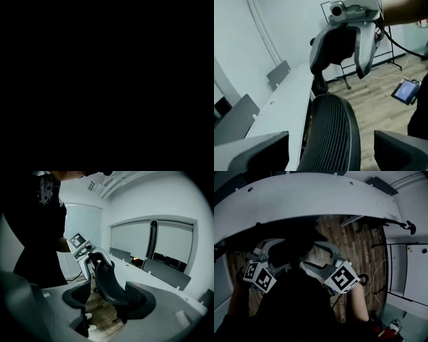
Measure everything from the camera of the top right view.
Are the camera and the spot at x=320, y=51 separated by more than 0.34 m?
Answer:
No
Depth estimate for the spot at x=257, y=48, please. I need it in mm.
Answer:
1494 mm
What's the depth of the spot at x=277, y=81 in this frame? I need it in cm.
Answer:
157.1 cm
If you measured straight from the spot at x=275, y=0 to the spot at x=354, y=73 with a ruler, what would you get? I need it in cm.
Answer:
243.0 cm
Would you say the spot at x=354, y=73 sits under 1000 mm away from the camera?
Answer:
No
